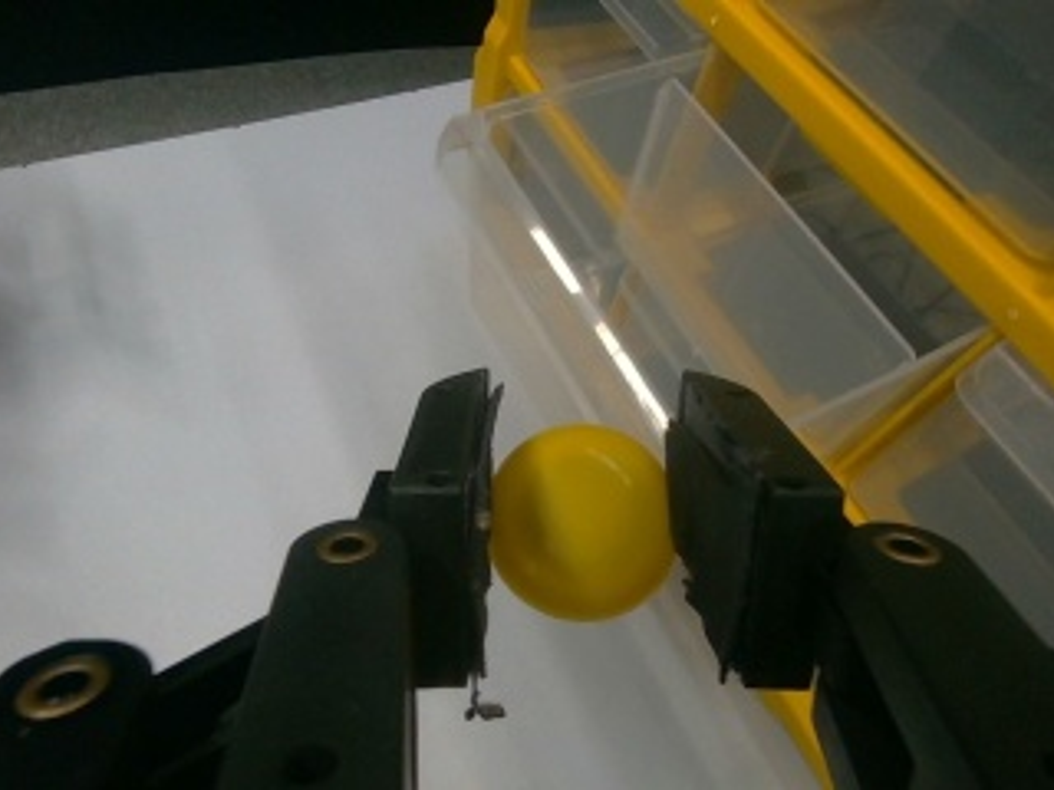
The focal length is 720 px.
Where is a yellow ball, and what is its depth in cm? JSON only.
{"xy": [578, 531], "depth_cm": 8.5}
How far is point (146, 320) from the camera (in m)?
0.38
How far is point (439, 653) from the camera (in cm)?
7.5
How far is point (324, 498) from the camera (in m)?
0.34
